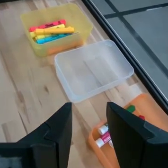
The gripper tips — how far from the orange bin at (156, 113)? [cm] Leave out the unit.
34.2
